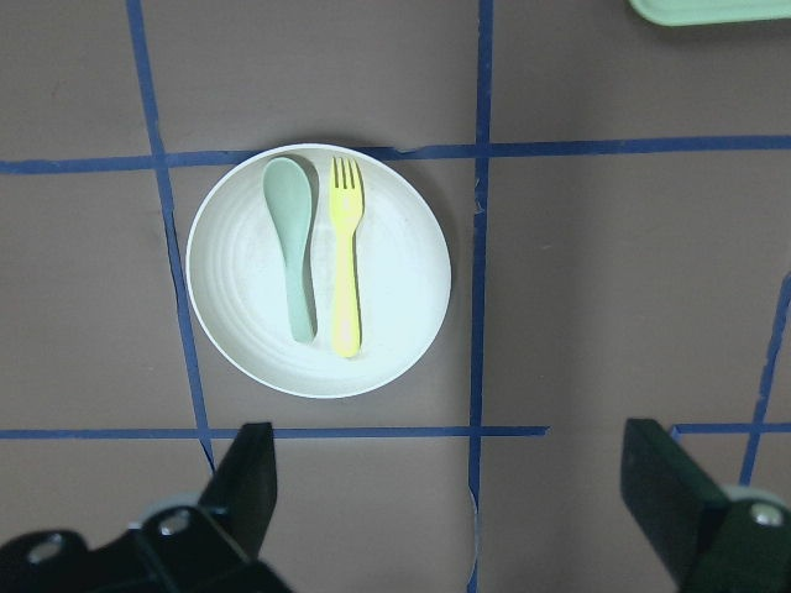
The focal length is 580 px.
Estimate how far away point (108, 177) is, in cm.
43.4
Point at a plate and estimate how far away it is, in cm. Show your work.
Position in the image: (235, 260)
Edge pixels: (187, 271), (450, 271)
Span in pixels = 450 - 187 = 263 px
True span ≈ 19.8 cm
Depth = focal length · true span / span in pixels = 580 · 19.8 / 263 = 43.7 cm
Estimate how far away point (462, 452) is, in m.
0.510
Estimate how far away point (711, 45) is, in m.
0.392
